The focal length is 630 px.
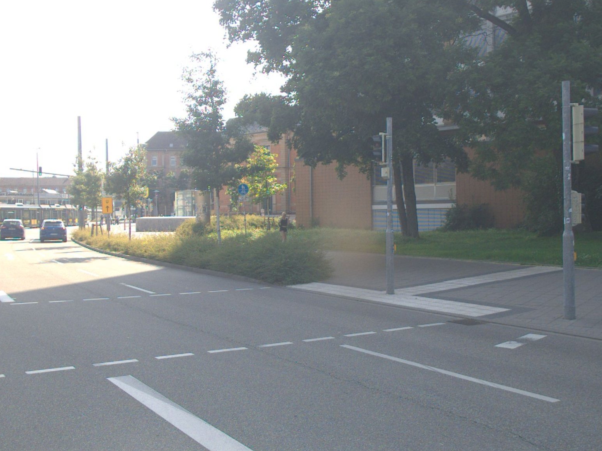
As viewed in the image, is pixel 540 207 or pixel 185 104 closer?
pixel 185 104

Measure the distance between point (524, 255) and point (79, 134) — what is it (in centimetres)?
5024

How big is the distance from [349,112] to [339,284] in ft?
28.1

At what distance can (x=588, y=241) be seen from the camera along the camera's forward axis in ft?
69.4

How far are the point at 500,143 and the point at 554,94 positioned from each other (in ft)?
7.55

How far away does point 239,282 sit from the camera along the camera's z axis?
1619 cm

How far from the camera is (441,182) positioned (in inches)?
1446

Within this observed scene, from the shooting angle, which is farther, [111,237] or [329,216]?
[329,216]

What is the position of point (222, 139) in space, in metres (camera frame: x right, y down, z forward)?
(-2.52, -2.62, 20.05)

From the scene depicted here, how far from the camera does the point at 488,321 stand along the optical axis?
393 inches

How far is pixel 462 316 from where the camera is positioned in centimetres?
1048

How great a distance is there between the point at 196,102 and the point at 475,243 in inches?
442

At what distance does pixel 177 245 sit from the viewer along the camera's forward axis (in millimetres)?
22208

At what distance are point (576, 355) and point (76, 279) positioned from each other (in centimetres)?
1361

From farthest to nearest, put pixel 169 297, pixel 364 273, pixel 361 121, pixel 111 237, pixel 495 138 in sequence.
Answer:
pixel 111 237 → pixel 361 121 → pixel 495 138 → pixel 364 273 → pixel 169 297

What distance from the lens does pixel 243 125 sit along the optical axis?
66.2ft

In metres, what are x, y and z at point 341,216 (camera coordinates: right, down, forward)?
(2.67, -0.58, 41.26)

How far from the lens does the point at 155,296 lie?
13261mm

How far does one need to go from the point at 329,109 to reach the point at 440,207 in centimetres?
1887

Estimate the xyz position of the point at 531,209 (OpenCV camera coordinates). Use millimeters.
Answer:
(11976, -798, 33167)

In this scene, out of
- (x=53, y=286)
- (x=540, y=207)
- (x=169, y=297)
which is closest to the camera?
(x=169, y=297)

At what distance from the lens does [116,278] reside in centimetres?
1757
